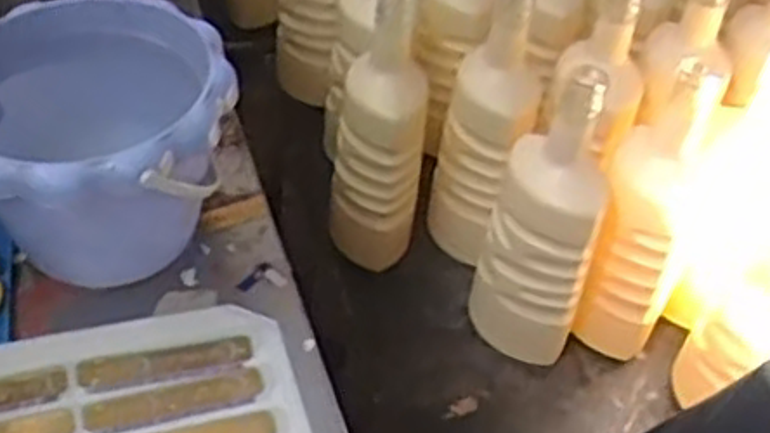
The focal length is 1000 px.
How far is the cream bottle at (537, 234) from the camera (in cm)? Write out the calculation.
Edges: (591, 64), (507, 355)
Real size ≈ 23.5 cm
Apparent size = sqrt((591 - 507)^2 + (355 - 64)^2) = 303 px
Depth = focal length * real size / apparent size = 1000 * 23.5 / 303 = 77.6 cm
